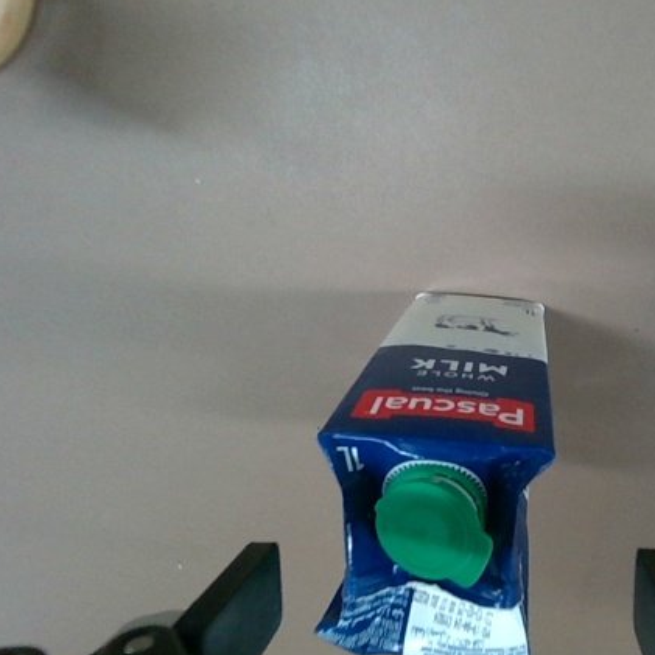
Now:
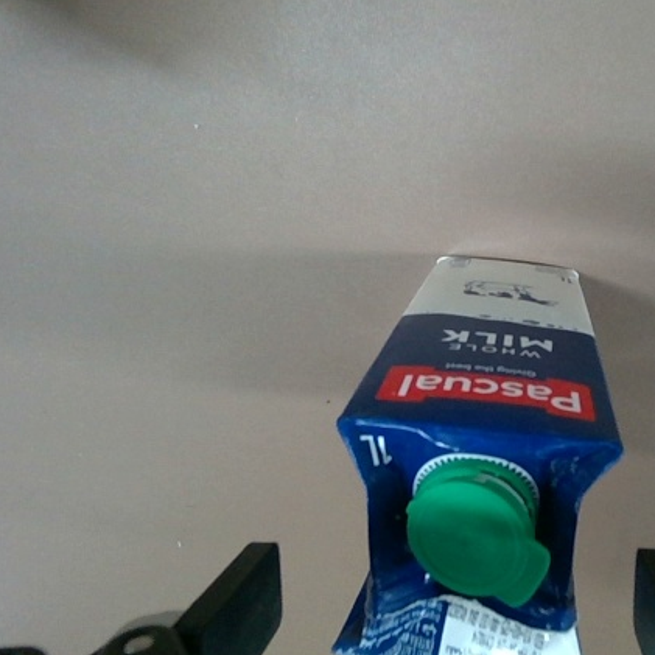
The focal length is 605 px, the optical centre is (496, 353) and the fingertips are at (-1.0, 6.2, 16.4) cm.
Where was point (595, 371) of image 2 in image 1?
[541, 391]
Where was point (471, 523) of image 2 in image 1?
[428, 517]
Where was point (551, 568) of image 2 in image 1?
[495, 555]
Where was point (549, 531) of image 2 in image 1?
[496, 524]
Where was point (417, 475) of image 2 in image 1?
[385, 479]
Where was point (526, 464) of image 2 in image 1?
[475, 468]
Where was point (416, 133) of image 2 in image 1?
[395, 184]
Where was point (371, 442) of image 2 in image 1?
[346, 452]
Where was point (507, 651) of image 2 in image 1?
[463, 628]
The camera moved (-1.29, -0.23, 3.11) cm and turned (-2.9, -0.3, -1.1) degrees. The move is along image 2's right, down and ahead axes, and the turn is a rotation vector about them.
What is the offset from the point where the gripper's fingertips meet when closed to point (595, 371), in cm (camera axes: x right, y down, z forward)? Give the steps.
Match in image 1: (541, 391)
Lens distortion: small
Corrected for the turn = (541, 391) rotated by (2.9, 0.3, 1.1) degrees = (544, 361)
Disparity in x = 544 - 595 = -51 px
Pixels from centre = 544 - 496 = 48 px
Depth = (focal length * move right - pixels from centre * move ahead) / disparity = (605 * (-1.29) - 48 * 3.11) / (-51) = (-780.45 - 149.28) / (-51) = -929.73 / (-51) = 18.2 cm
Right of the camera = (x - centre x) * depth / focal length = (595 - 496) * 18.2 / 605 = 3.0 cm
Down from the camera = (y - centre y) * depth / focal length = (371 - 353) * 18.2 / 605 = 0.5 cm
Offset = (right, down, depth) - fingertips = (3.0, 0.5, 18.2) - (-1.0, 6.2, 16.4) = (4.0, -5.7, 1.8) cm
Between the fingers? no
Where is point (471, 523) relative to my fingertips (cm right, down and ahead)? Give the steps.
Match in image 1: (428, 517)
Lens distortion: small
Corrected for the turn = (428, 517) rotated by (2.9, 0.3, 1.1) degrees = (429, 483)
Disparity in x = 429 - 471 = -42 px
Pixels from centre = 429 - 496 = -67 px
Depth = (focal length * move right - pixels from centre * move ahead) / disparity = (605 * (-1.29) - (-67) * 3.11) / (-42) = (-780.45 - (-208.37)) / (-42) = -572.08 / (-42) = 13.6 cm
Right of the camera = (x - centre x) * depth / focal length = (471 - 496) * 13.6 / 605 = -0.6 cm
Down from the camera = (y - centre y) * depth / focal length = (523 - 353) * 13.6 / 605 = 3.8 cm
Offset = (right, down, depth) - fingertips = (-0.6, 3.8, 13.6) - (-1.0, 6.2, 16.4) = (0.4, -2.4, -2.8) cm
Between the fingers? no
